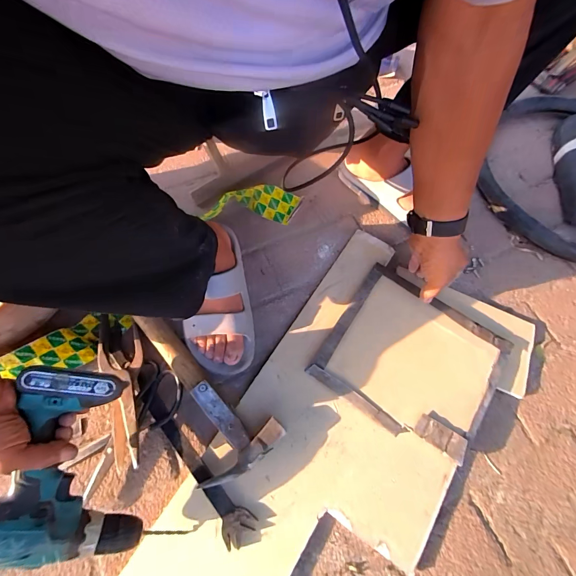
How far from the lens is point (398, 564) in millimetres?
422

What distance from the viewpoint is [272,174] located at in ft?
2.168

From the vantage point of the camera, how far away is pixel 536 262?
2.007 feet

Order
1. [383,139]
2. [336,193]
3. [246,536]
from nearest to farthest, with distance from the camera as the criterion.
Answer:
1. [246,536]
2. [383,139]
3. [336,193]

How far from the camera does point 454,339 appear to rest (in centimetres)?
51.8

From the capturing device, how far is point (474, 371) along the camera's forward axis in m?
0.500

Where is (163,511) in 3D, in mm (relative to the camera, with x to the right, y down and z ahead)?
(-174, 314, 436)

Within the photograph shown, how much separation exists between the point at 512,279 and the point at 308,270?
1.278 ft

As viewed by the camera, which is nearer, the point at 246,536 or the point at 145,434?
the point at 246,536

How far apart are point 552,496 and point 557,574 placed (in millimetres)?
94

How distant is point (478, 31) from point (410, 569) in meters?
0.617

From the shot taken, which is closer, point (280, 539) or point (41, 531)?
point (41, 531)

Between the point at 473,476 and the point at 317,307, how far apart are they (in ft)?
1.137

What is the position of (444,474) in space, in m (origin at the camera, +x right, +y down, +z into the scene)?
(0.228, 0.273, 0.455)

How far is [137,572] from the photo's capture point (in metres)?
0.413

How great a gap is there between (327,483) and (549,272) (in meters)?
0.573

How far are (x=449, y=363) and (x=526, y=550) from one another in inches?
10.53

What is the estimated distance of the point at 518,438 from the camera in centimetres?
49.4

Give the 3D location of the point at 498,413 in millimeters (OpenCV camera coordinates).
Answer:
(342, 203, 505)

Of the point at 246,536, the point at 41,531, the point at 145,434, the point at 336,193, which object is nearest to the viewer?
the point at 41,531

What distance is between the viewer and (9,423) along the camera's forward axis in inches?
13.04

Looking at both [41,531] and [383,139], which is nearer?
[41,531]

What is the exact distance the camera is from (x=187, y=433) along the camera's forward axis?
48.0 cm
